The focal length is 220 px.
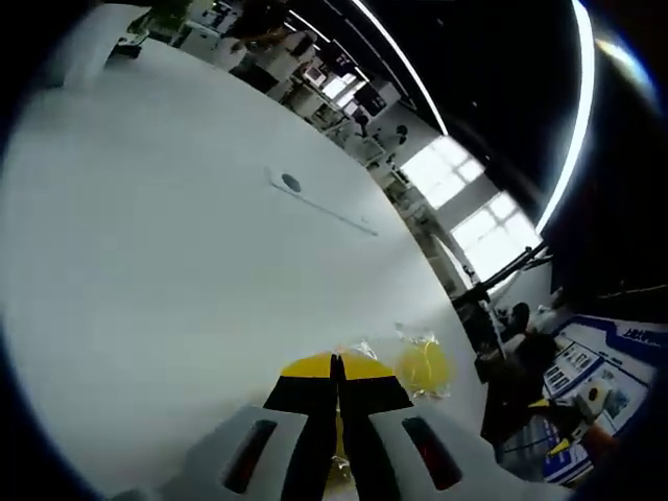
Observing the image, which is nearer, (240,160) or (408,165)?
(240,160)

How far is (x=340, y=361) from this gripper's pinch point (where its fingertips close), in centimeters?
2.4

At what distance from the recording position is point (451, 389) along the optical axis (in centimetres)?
34.1

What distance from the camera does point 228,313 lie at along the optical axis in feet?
0.48

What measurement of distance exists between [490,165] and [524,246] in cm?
199.1

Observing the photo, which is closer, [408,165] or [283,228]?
[283,228]

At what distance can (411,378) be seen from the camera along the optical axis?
23.8 centimetres

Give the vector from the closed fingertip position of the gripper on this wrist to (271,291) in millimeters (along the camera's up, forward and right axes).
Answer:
(14, 69, -57)

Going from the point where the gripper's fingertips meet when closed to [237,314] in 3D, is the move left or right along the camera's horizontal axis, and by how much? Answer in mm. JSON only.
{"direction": "left", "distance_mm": 74}

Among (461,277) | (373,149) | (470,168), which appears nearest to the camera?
(461,277)

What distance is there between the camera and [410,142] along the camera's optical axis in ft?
17.57

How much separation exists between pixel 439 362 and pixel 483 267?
4727 mm

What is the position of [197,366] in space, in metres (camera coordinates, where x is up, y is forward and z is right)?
(-0.072, 0.104, -0.087)

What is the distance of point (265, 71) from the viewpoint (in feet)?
5.79

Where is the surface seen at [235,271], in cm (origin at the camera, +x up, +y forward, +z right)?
(-1.8, 17.5, -8.8)

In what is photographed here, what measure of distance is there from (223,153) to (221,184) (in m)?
0.07

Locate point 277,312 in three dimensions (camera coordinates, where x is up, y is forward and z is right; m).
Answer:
(-0.053, 0.183, -0.053)

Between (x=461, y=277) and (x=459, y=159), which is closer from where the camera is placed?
(x=461, y=277)

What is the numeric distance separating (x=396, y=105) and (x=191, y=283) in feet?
24.80

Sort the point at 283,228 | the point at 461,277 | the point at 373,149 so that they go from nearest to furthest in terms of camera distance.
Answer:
1. the point at 283,228
2. the point at 461,277
3. the point at 373,149

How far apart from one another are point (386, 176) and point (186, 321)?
4.77 metres

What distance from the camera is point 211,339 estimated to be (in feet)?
0.40

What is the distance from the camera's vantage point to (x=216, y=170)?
8.98 inches

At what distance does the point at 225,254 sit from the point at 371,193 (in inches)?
27.85

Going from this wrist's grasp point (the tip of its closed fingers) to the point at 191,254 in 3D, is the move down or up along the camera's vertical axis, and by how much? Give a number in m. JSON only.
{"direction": "up", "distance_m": 0.048}

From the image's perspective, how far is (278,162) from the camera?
1.216 feet

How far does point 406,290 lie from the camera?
46.8cm
